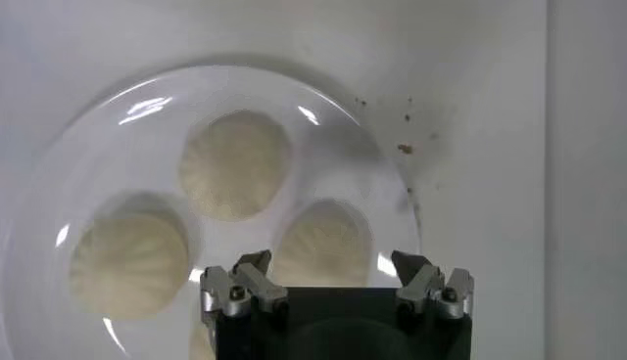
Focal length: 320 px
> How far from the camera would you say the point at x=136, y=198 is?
25.5 centimetres
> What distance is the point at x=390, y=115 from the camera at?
29.4 centimetres
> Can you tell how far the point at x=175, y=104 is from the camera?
24.9 centimetres
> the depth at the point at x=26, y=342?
24.5 centimetres
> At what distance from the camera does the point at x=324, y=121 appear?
26.0 centimetres
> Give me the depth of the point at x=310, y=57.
28.5 centimetres
